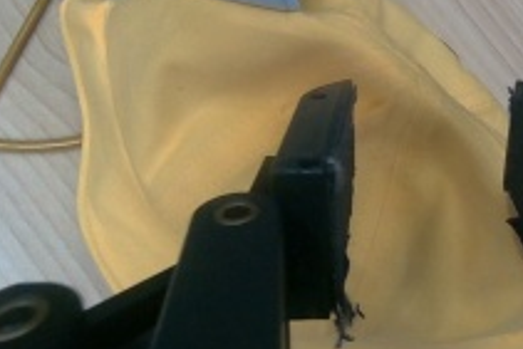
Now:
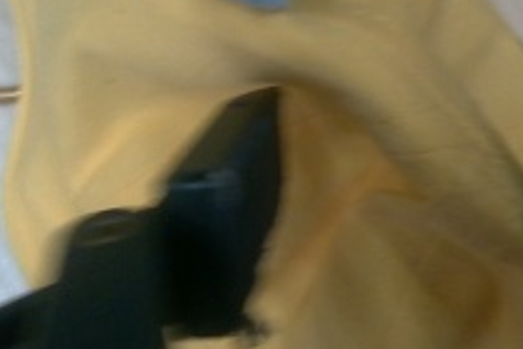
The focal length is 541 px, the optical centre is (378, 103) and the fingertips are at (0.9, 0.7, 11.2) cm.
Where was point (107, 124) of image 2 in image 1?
[173, 125]
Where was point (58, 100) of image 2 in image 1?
[143, 107]
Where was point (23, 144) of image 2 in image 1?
[90, 168]
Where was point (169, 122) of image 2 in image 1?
[216, 119]
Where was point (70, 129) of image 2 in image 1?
[149, 129]
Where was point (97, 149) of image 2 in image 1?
[165, 146]
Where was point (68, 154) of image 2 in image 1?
[146, 149]
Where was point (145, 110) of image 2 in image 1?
[199, 111]
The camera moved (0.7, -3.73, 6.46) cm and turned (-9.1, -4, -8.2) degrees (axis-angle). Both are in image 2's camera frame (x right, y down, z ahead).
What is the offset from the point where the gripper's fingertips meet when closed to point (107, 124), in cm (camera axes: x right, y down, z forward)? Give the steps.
In image 1: (173, 125)
Lens distortion: small
Without the rotation = (173, 125) rotated by (9.1, 4, 8.2) degrees = (218, 13)
Parallax in x = 218 - 107 = 111 px
Pixels from centre = 218 - 378 = -160 px
Depth = (focal length · move right - pixels from centre · move ahead) / parallax = (541 · 0.7 - (-160) · 6.46) / 111 = (378.7 - (-1033.6)) / 111 = 1412.3 / 111 = 12.7 cm
Right of the camera = (x - centre x) · depth / focal length = (107 - 378) · 12.7 / 541 = -6.4 cm
Down from the camera = (y - centre y) · depth / focal length = (124 - 103) · 12.7 / 541 = 0.5 cm
From the fingertips = (right, down, depth) - fingertips = (-6.4, 0.5, 12.7) - (0.9, 0.7, 11.2) = (-7.3, -0.2, 1.5) cm
Would the fingertips close on that exact spot? no
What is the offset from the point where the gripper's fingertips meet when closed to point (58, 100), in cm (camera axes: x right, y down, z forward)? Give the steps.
In image 1: (143, 107)
Lens distortion: small
Without the rotation = (143, 107) rotated by (9.1, 4, 8.2) degrees = (191, -9)
Parallax in x = 191 - 58 = 133 px
Pixels from centre = 191 - 378 = -187 px
Depth = (focal length · move right - pixels from centre · move ahead) / parallax = (541 · 0.7 - (-187) · 6.46) / 133 = (378.7 - (-1208.02)) / 133 = 1586.72 / 133 = 11.9 cm
Right of the camera = (x - centre x) · depth / focal length = (58 - 378) · 11.9 / 541 = -7.0 cm
Down from the camera = (y - centre y) · depth / focal length = (100 - 103) · 11.9 / 541 = -0.1 cm
From the fingertips = (right, down, depth) - fingertips = (-7.0, -0.1, 11.9) - (0.9, 0.7, 11.2) = (-7.9, -0.8, 0.7) cm
Would the fingertips close on that exact spot? no
